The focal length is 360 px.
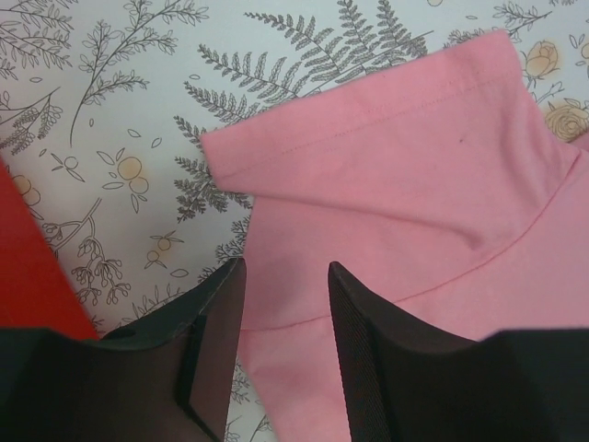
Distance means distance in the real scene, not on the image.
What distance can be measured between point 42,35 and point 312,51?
13.5 cm

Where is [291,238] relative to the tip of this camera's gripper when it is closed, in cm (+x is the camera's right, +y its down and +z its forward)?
(0.4, -1.1, 4.5)

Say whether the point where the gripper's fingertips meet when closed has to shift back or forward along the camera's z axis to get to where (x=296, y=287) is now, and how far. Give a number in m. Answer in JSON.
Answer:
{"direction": "forward", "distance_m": 0.048}

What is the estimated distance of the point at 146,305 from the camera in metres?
0.196

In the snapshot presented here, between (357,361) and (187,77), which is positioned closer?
(357,361)

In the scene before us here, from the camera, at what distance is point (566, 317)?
8.07 inches

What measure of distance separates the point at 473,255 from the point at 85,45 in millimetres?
232

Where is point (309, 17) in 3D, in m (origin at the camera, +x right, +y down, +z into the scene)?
(0.011, -0.105, 0.181)

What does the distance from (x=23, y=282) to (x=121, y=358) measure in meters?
0.156

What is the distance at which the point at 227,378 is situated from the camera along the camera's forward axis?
11.2cm

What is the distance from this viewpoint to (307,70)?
0.604 feet

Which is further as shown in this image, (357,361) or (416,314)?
(416,314)

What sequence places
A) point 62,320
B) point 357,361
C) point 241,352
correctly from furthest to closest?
point 241,352, point 62,320, point 357,361

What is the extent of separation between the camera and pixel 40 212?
188 mm

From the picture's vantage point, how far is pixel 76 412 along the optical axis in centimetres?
3.9

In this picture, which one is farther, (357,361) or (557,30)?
(557,30)

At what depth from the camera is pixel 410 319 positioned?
87mm

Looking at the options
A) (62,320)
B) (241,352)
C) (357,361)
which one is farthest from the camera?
(241,352)

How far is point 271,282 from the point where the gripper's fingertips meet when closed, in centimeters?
5.0

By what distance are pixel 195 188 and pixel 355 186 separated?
8.4cm

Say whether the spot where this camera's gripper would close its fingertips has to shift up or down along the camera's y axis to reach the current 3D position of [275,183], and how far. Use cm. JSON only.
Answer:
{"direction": "up", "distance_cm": 3.9}

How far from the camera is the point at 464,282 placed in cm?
20.0

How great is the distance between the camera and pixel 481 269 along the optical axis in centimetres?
20.0

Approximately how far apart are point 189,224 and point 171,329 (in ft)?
0.388

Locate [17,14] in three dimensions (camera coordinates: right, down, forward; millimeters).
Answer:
(-133, -103, 176)

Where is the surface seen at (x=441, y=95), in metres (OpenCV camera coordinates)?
(0.080, -0.067, 0.186)
